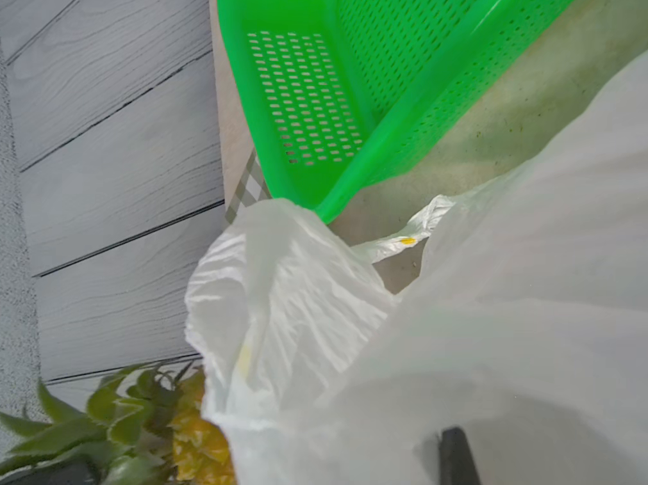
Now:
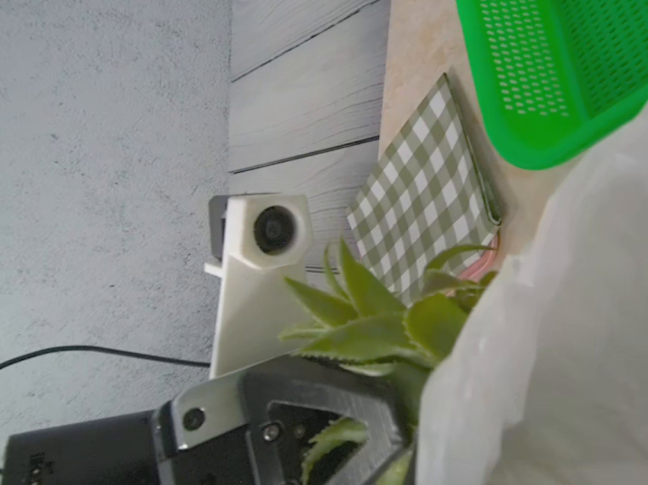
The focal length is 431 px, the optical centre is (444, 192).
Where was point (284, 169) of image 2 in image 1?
[111, 258]
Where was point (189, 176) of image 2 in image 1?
out of view
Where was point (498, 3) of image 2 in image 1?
[277, 50]
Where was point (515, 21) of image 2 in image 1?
[298, 66]
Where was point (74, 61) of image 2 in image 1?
out of view
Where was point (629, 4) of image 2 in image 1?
[401, 36]
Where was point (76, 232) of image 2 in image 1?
out of view
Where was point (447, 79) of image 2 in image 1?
hidden
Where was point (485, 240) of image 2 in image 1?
hidden
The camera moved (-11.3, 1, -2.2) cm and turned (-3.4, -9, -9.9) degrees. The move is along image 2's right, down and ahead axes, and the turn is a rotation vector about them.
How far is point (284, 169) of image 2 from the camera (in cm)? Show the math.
In image 1: (111, 258)
Lens distortion: small
Corrected for the turn = (111, 258) rotated by (3.4, 9, 9.9) degrees = (205, 180)
Shift in x = 205 − 284 = -79 px
Pixels from centre = 205 − 444 = -239 px
Depth = (focal length × move right − pixels from centre × move ahead) / shift = (431 × (-11.3) − (-239) × (-2.2)) / (-79) = (-4870.3 − 525.8) / (-79) = -5396.1 / (-79) = 68.3 cm
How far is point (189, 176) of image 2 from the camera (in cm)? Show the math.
In image 1: out of view, so can't triangulate
Depth by eye ≈ 61.4 cm
